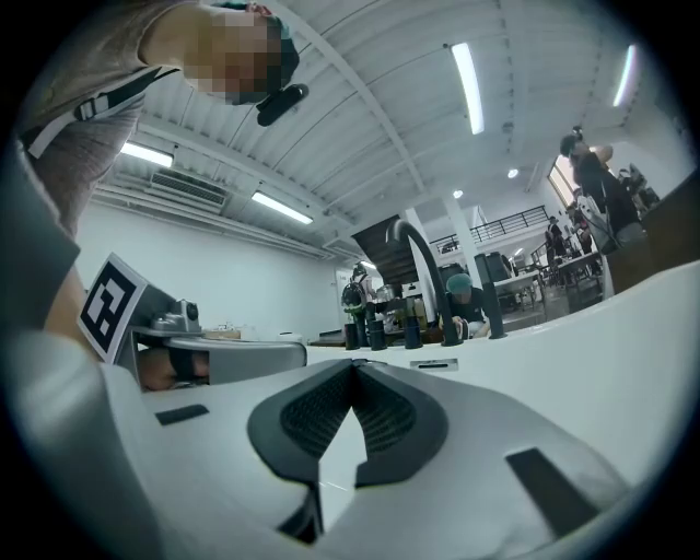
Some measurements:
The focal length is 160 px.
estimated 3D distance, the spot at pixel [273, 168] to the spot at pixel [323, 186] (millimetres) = 849
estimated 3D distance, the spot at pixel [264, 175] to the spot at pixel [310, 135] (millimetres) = 829
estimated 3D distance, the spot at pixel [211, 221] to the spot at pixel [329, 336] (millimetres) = 3682
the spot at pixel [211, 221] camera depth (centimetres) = 221.3
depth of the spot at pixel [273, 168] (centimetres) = 204.0
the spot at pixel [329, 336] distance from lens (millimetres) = 4222
